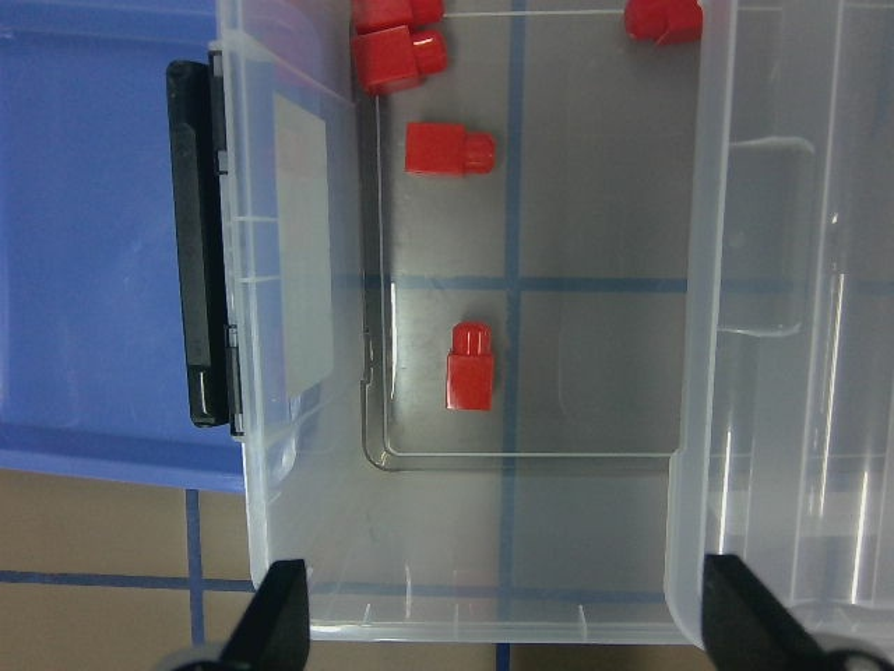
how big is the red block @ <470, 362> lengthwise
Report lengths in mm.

Approximately 57 mm

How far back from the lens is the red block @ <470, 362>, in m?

Approximately 0.428 m

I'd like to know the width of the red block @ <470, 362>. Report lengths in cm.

Approximately 3.1 cm

